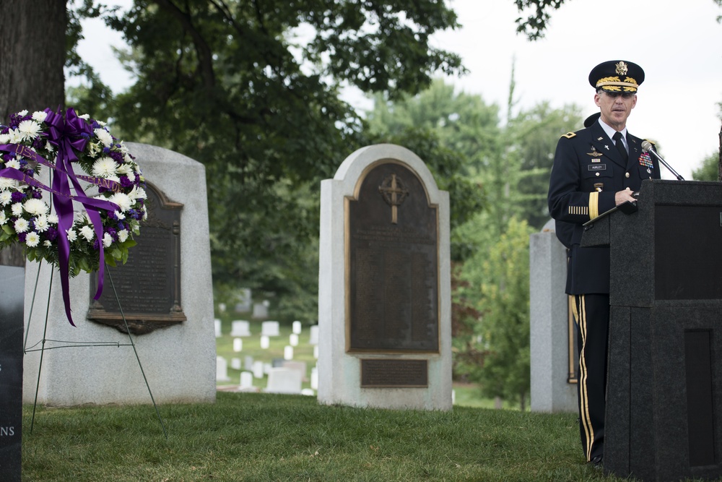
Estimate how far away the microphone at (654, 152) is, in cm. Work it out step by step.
Edges: (641, 142), (684, 179)
Actual size across the view ≈ 35.7 cm
Size in pixels = √((684 - 641)² + (179 - 142)²) = 57 px
Focal length ≈ 860 px
Depth = focal length × actual size / size in pixels = 860 × 35.7 / 57 = 538.6 cm
